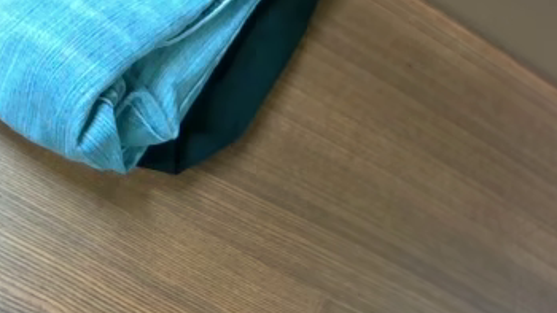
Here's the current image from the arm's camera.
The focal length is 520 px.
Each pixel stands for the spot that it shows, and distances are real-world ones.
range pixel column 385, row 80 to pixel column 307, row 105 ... 3.0 in
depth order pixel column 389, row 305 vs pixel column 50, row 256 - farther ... pixel column 389, row 305
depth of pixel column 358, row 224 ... 15.4 in
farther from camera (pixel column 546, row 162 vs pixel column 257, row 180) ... pixel column 546, row 162
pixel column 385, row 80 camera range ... 17.4 in
